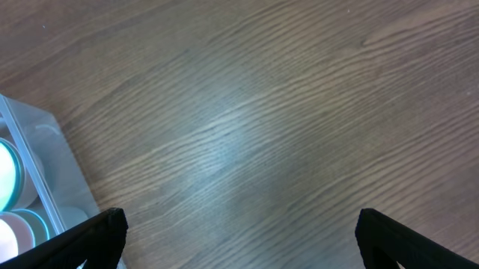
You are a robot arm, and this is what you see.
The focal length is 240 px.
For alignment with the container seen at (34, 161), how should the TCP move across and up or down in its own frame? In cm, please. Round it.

Aligning the claw with the container seen at (34, 161) in gripper coordinates takes 23 cm to the left and 7 cm down.

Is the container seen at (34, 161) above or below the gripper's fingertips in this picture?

In the picture, the container seen at (34, 161) is above the gripper's fingertips.

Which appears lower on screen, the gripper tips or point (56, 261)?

In the image, point (56, 261) appears lower than the gripper tips.

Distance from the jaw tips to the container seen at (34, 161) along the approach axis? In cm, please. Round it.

Measured along the approach axis, the fingertips are short of the container seen at (34, 161) by 16 cm.

